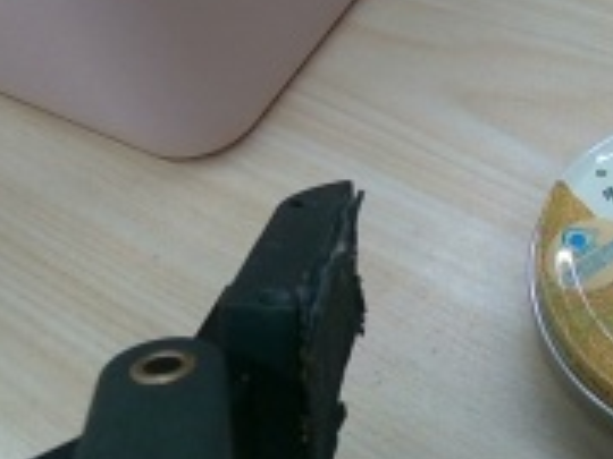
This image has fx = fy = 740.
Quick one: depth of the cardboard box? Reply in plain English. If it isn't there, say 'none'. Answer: none
Where in the image can you see the round tin? If it isn't there, say 'none'. Answer: (597, 328)
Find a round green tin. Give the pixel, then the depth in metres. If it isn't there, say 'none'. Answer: none
